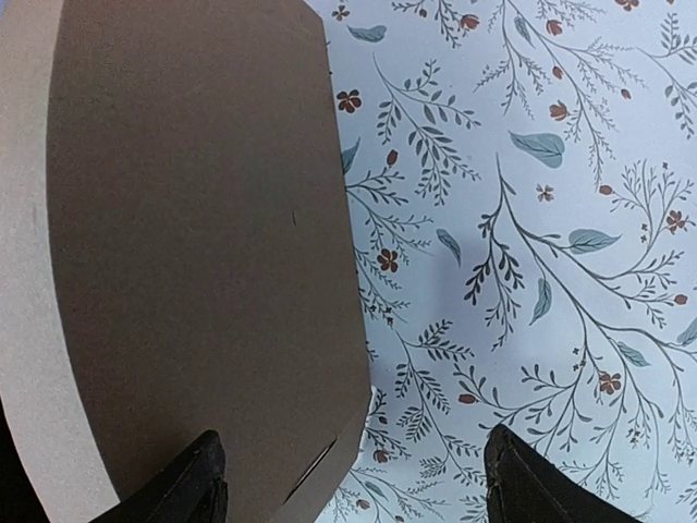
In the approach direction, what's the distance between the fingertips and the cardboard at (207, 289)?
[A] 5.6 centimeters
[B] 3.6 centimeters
B
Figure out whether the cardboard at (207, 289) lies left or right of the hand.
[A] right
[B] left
B
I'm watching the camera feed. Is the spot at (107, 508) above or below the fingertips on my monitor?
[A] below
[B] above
A
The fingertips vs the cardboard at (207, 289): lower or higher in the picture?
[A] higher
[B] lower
B
